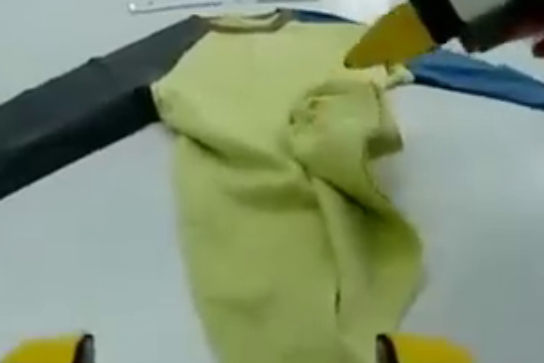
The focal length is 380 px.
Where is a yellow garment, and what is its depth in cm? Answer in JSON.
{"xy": [300, 255], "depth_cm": 20.1}
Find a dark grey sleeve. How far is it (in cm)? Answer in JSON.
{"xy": [96, 105], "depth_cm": 28.3}
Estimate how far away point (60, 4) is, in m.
0.515
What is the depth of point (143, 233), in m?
0.211
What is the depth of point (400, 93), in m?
0.344
